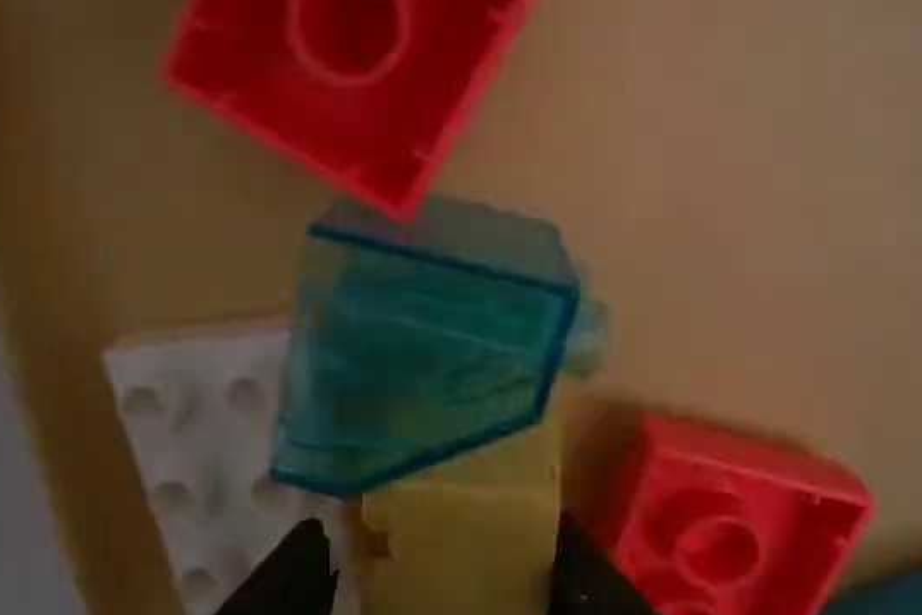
<question>If the yellow block near [462, 600]'s image x-coordinate (increasing rightward) were mistakenly reported using the white brick near [194, 438]'s, would the value be too large or too small?</question>
<answer>too small</answer>
<question>After rotating this photo by 360 degrees, is the white brick near [194, 438] to the left or right of the yellow block near [462, 600]?</question>
<answer>left</answer>
<question>Trimming the image upward from its lower edge, which of the white brick near [194, 438] or the yellow block near [462, 600] is the last to be trimmed off?</question>
<answer>the white brick</answer>
